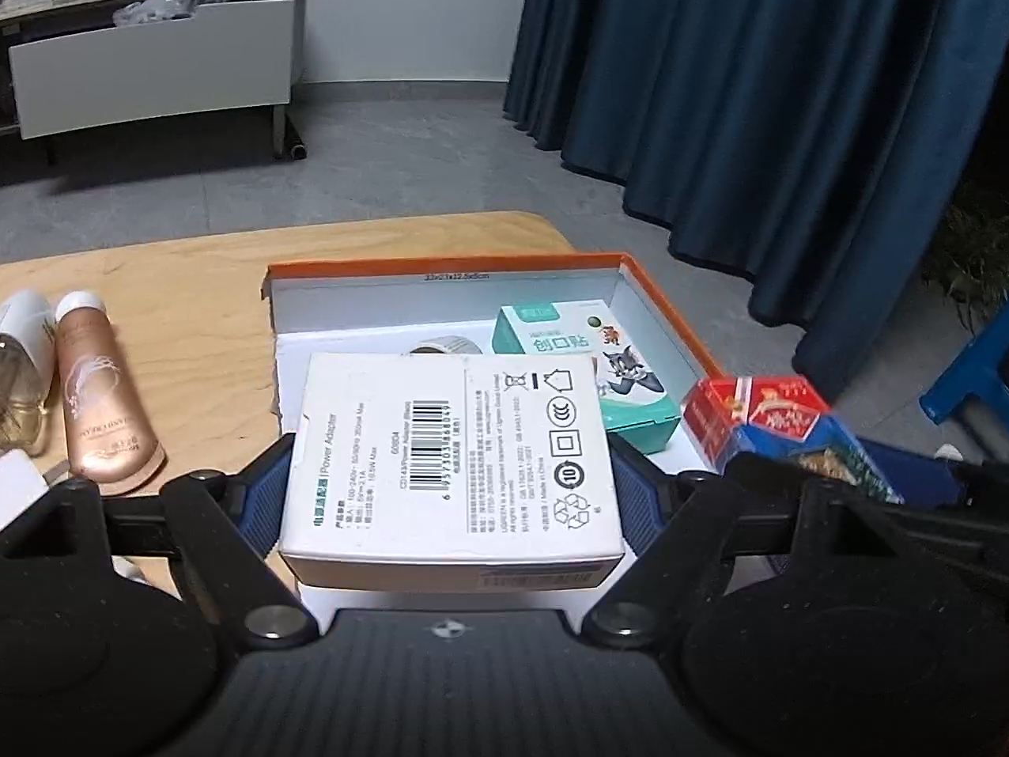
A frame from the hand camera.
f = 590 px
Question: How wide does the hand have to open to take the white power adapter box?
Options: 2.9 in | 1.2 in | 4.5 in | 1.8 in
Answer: 2.9 in

